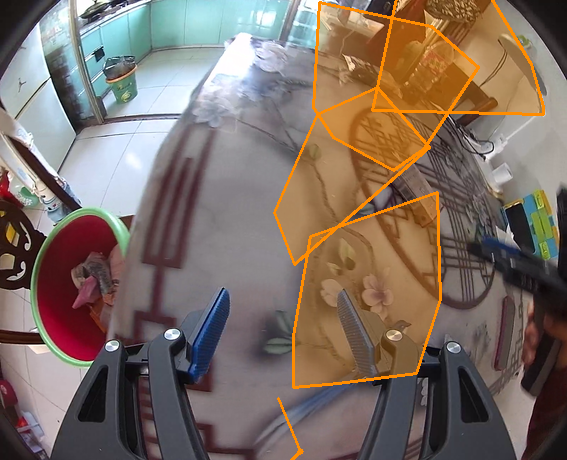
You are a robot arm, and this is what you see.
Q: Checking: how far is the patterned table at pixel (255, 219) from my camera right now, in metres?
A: 0.208 meters
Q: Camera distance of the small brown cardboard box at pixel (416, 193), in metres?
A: 0.253 meters
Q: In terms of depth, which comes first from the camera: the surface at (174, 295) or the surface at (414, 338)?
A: the surface at (174, 295)
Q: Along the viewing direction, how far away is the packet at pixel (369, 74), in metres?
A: 0.367 meters
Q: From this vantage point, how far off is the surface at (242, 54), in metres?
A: 0.329 meters
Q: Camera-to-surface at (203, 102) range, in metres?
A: 0.251 meters
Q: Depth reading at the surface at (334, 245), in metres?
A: 0.218 meters
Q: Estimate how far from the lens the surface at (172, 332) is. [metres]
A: 0.072 meters
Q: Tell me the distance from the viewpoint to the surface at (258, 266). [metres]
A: 0.193 meters
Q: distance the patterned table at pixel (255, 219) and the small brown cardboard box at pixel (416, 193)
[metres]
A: 0.217 meters
